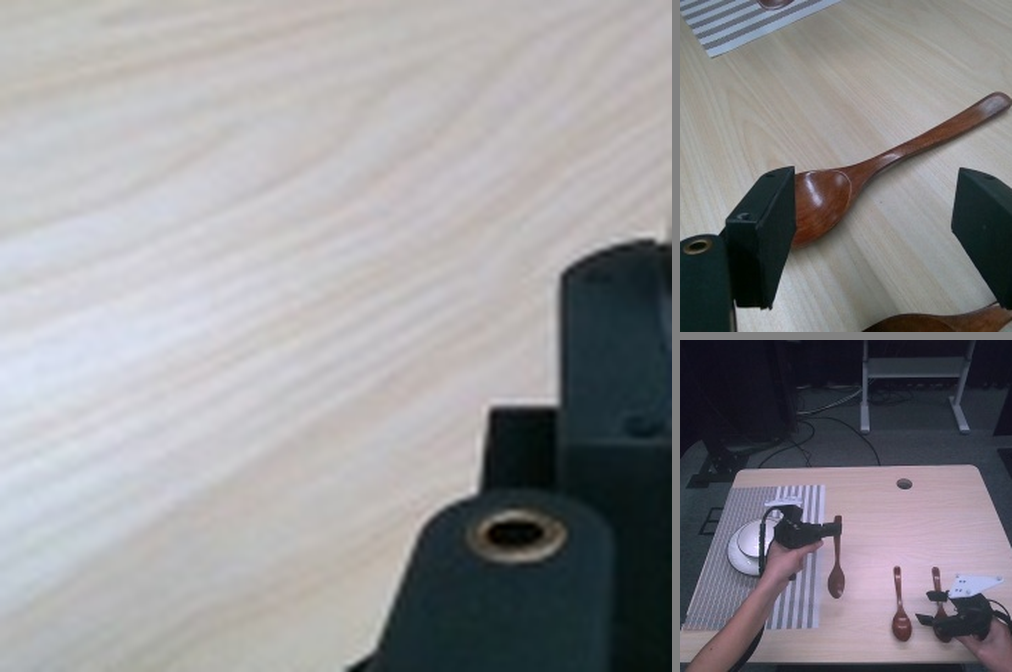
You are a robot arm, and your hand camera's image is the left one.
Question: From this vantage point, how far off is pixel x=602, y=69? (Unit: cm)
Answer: Approx. 44.0 centimetres

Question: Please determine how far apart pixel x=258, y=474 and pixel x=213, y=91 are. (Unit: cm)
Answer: Approx. 12.7 centimetres

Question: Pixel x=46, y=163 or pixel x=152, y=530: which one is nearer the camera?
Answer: Pixel x=152, y=530

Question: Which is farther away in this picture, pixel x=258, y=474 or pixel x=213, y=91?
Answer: Pixel x=213, y=91

